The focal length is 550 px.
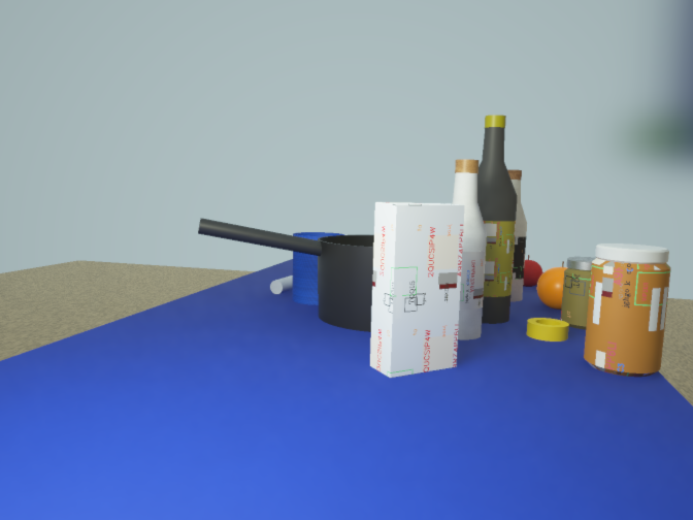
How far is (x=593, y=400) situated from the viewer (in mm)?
506

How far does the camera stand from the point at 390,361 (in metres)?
0.553

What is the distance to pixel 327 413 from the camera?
46.5 centimetres

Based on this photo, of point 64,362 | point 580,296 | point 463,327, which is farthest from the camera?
point 580,296

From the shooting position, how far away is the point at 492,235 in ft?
2.558

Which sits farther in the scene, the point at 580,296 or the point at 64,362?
the point at 580,296

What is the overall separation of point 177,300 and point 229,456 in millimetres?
555

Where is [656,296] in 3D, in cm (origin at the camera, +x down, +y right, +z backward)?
(3.8, 32.1, -56.0)

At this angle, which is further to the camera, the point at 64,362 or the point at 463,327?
the point at 463,327

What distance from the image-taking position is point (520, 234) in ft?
3.117

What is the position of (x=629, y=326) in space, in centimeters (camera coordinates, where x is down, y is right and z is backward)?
(7.0, 29.6, -56.5)

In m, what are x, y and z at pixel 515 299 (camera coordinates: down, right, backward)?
(0.071, 0.299, -0.964)

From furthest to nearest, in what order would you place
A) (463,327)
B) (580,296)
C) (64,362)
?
(580,296), (463,327), (64,362)

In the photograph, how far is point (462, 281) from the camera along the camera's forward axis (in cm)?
69.6

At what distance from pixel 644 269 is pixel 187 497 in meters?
0.478

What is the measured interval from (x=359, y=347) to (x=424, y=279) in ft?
0.489

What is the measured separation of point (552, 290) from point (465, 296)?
0.833ft

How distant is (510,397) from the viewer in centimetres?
50.9

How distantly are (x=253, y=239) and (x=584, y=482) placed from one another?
51.2 cm

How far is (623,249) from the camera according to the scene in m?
0.565

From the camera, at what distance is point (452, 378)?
0.560 metres

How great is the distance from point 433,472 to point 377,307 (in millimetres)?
222
